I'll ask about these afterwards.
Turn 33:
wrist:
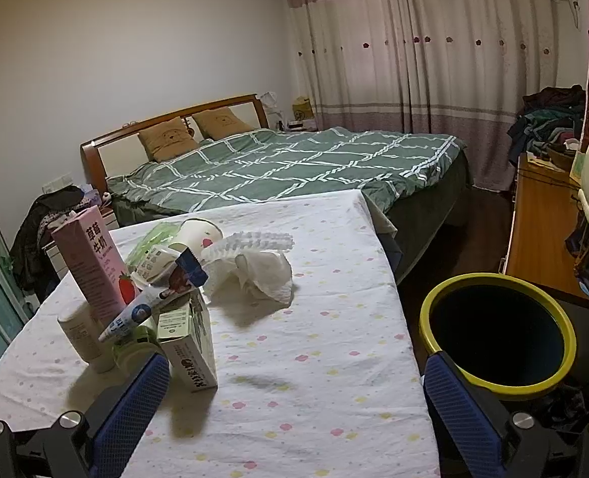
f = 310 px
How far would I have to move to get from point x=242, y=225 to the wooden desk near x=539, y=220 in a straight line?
about 3.1 feet
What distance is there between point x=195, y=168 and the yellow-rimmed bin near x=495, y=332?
about 7.1 feet
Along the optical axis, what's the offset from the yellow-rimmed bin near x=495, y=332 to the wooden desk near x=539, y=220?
about 1.3 feet
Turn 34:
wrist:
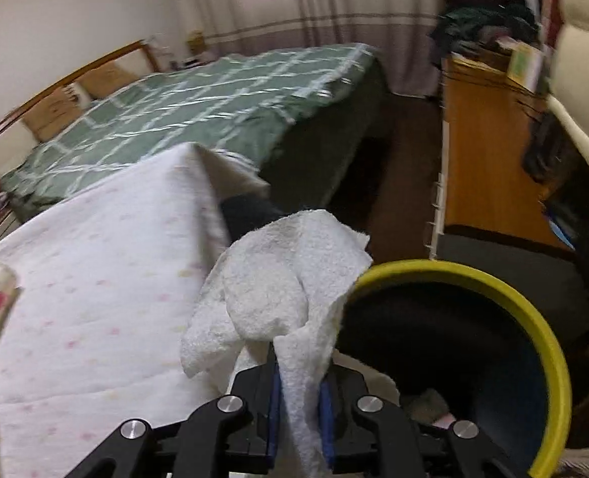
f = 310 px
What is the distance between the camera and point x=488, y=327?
about 0.8 feet
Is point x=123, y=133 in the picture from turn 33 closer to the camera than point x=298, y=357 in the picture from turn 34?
nope
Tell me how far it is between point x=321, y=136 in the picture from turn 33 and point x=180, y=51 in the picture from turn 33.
about 5.3 feet
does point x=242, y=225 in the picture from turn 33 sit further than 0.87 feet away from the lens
yep
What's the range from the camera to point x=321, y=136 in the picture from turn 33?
about 7.8 feet
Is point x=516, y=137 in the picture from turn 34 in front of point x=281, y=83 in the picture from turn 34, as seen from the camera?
yep
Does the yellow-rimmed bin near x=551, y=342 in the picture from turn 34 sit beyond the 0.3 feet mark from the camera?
yep
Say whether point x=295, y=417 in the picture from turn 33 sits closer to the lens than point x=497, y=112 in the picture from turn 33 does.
yep
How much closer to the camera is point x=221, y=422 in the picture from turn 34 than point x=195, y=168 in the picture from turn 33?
6.9 feet
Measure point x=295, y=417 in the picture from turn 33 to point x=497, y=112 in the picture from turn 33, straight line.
about 9.9 feet
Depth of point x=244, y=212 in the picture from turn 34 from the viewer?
about 1.6 feet
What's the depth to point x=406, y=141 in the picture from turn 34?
about 6.3 feet
